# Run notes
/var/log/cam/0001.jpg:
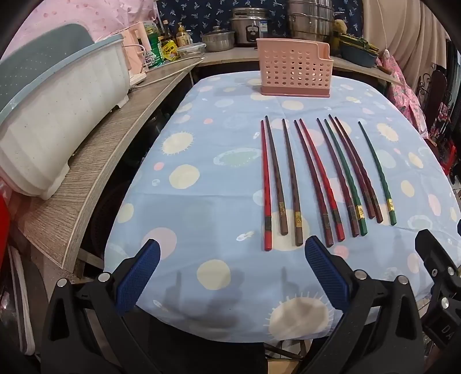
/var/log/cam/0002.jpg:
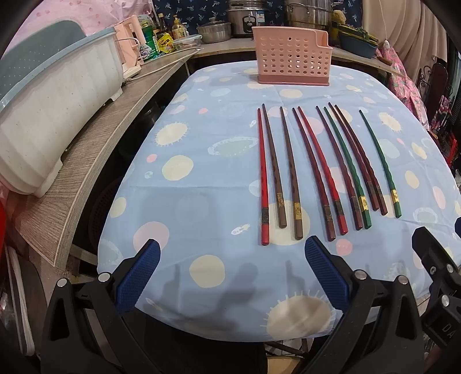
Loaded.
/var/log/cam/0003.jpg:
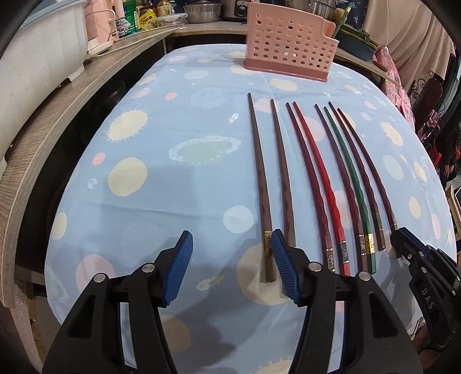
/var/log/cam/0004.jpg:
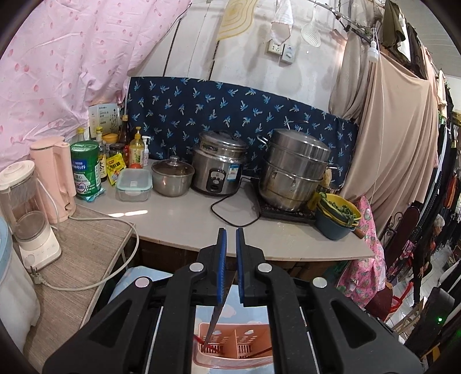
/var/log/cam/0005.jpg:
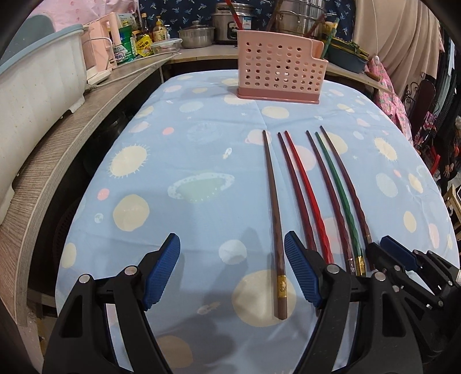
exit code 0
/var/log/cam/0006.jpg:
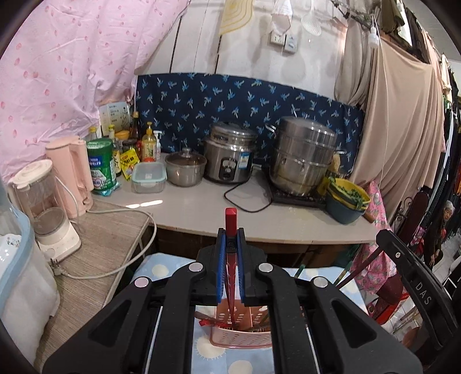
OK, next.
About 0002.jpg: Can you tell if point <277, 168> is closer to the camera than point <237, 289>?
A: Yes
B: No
B
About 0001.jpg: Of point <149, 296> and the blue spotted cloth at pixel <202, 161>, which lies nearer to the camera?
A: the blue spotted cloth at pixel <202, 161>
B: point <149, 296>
B
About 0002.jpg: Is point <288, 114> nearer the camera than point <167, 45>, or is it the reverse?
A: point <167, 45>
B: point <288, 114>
B
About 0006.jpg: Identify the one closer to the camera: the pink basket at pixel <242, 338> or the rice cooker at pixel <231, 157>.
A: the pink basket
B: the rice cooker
A
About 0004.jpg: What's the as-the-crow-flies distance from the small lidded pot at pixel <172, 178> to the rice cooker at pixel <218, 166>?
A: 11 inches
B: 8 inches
B
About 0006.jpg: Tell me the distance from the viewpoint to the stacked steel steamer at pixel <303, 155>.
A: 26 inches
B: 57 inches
A
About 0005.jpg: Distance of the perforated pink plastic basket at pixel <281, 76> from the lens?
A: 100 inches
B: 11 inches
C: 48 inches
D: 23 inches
B
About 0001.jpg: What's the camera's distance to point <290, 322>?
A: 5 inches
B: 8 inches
A
